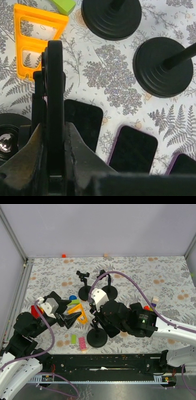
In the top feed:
- Work out how far the spot at (121, 91) is from the camera's viewpoint.
- About 45.6 cm
- Say the depth of the spot at (160, 64).
- About 46.9 cm
- Let me know the depth of the spot at (92, 40).
- About 45.7 cm
